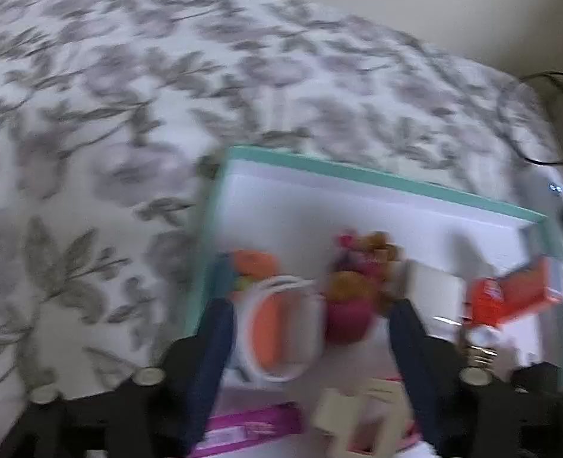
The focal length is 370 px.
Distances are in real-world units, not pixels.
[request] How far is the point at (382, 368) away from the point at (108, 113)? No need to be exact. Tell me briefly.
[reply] My estimate is 28 centimeters.
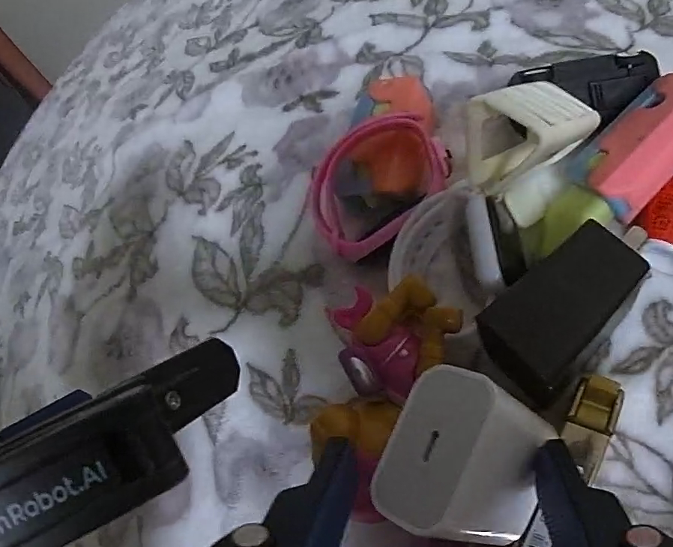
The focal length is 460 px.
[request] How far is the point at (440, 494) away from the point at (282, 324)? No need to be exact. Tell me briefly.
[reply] My estimate is 12 centimeters.
